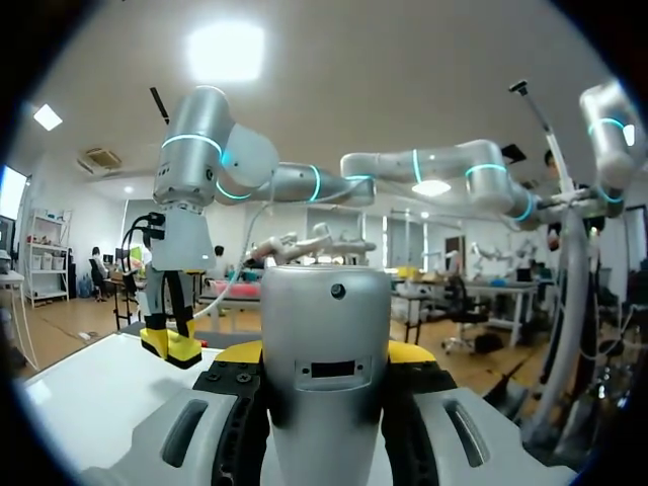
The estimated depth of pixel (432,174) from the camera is 51 cm.
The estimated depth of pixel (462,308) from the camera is 204 cm.
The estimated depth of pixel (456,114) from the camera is 173 cm.
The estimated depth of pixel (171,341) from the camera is 23 cm.
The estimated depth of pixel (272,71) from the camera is 138 cm.
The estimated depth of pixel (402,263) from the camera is 501 cm.
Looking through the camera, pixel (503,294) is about 259 cm away.
